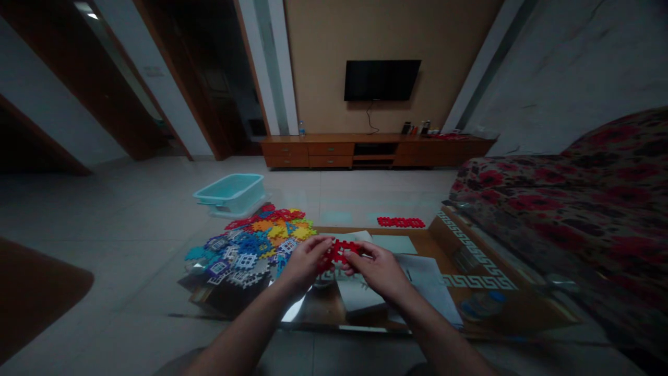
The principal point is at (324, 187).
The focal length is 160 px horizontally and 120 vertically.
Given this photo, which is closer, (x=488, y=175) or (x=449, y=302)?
(x=449, y=302)

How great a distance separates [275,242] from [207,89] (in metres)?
2.726

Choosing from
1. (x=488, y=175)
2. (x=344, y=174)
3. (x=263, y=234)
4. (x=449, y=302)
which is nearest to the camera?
(x=263, y=234)

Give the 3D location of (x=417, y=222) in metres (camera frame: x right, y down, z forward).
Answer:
(0.347, 0.175, 0.606)

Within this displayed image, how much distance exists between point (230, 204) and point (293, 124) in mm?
1702

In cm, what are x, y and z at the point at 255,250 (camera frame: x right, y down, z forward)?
(-20.8, 24.6, 47.9)

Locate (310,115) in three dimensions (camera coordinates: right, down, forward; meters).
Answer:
(-0.168, -1.113, 1.889)

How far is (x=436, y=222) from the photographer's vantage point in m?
0.910

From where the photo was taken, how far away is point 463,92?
5.475ft

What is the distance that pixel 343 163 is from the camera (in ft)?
6.254

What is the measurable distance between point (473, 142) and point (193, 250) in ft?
8.781

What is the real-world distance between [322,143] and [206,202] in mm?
1414

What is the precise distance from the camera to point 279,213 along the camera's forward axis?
2.128 ft

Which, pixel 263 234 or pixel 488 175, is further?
pixel 488 175

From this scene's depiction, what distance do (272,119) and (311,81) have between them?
67.0 centimetres

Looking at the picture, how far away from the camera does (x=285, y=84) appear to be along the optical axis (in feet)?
5.419

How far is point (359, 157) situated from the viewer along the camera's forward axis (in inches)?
74.29

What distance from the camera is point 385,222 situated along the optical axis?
0.602 metres

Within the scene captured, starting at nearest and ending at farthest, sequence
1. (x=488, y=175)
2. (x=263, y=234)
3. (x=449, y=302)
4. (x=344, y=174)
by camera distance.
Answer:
(x=263, y=234)
(x=449, y=302)
(x=488, y=175)
(x=344, y=174)

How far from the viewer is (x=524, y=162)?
96.0 centimetres

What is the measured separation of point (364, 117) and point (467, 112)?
3.653 feet

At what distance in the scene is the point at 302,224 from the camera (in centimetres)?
58.5

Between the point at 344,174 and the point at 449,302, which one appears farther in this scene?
the point at 344,174
